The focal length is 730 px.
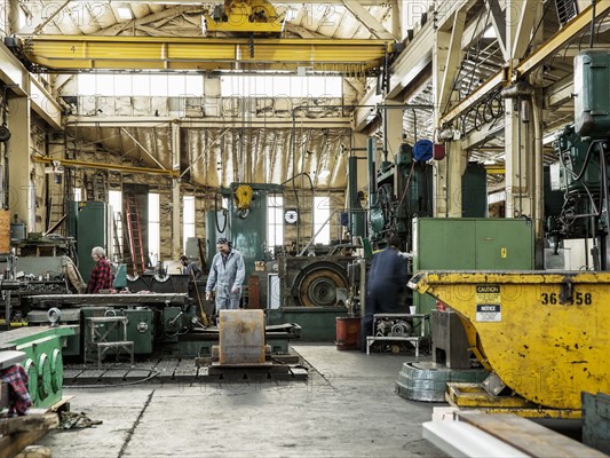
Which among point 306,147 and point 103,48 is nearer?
point 103,48

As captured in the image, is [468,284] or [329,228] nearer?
[468,284]

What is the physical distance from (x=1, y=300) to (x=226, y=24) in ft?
24.0

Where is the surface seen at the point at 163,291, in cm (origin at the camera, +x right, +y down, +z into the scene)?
(-244, 107, 1249)

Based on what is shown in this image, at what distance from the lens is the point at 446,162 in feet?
35.8

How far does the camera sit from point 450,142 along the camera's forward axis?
10975 millimetres

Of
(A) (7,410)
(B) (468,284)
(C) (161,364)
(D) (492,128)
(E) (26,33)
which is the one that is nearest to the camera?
(A) (7,410)

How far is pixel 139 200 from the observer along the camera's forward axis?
2111 centimetres

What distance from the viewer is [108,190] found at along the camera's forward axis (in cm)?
2064

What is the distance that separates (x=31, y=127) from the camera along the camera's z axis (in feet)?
57.4

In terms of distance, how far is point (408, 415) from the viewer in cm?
546

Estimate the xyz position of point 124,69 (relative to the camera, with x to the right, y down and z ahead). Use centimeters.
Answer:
(-356, -314, 1429)

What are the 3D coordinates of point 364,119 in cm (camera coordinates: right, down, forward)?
(156, -286, 1914)

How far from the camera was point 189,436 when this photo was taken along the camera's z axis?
4767mm

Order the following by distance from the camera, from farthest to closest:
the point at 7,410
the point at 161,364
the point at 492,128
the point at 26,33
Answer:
the point at 26,33
the point at 492,128
the point at 161,364
the point at 7,410

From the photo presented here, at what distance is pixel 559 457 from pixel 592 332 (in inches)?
78.1

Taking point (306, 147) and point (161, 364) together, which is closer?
point (161, 364)

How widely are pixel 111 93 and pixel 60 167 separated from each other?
9.79 feet

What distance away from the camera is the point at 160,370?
24.7 ft

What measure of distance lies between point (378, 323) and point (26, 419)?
6.58m

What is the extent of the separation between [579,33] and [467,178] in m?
4.42

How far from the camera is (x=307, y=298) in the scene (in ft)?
40.1

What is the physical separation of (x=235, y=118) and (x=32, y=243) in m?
8.30
